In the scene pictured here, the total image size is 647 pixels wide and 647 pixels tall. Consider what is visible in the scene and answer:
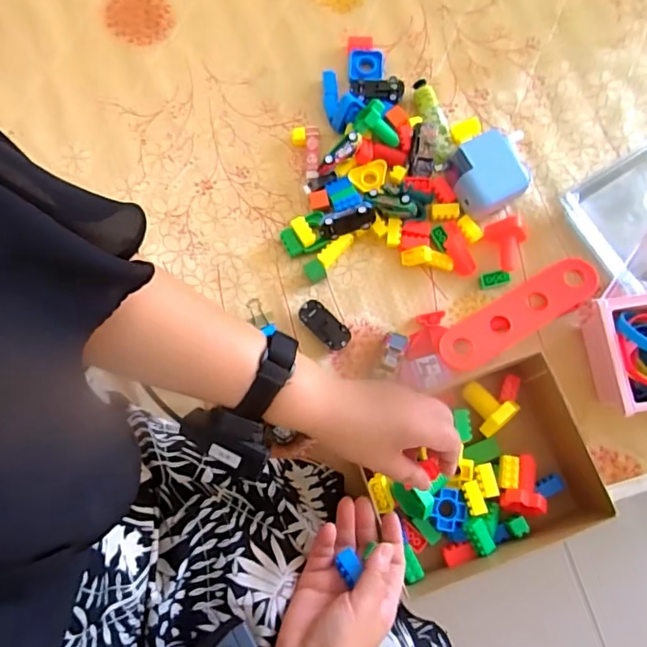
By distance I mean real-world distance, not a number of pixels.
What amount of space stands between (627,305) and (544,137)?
24.4 cm

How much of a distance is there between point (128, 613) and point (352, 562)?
0.172 meters

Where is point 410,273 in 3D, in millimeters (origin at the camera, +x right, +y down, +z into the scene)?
(102, -59, 609)

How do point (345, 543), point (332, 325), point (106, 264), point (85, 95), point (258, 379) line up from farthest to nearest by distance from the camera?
point (85, 95) → point (332, 325) → point (345, 543) → point (258, 379) → point (106, 264)

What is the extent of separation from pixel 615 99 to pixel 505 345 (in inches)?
13.64

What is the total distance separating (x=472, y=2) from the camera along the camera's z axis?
679 millimetres

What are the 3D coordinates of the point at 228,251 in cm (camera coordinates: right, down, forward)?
(-11.3, -8.6, 61.5)

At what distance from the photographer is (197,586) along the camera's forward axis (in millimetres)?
412

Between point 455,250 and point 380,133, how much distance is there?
0.165 metres

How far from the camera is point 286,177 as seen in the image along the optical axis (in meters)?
0.637

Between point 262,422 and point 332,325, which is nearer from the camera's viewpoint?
point 262,422

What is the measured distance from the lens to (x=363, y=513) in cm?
44.7

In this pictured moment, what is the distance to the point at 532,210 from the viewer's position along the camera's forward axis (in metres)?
0.621

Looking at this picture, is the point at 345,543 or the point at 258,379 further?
the point at 345,543

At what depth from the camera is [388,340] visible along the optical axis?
584mm

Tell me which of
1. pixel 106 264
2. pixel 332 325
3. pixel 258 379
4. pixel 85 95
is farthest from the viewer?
pixel 85 95

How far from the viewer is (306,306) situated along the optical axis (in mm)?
583

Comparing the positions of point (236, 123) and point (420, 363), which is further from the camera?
point (236, 123)

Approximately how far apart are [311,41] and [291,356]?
19.24 inches

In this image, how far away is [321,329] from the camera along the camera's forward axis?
575 mm

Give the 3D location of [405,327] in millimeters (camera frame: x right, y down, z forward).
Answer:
(95, 5, 602)

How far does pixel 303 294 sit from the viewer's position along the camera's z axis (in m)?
0.607

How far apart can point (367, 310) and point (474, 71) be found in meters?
0.348
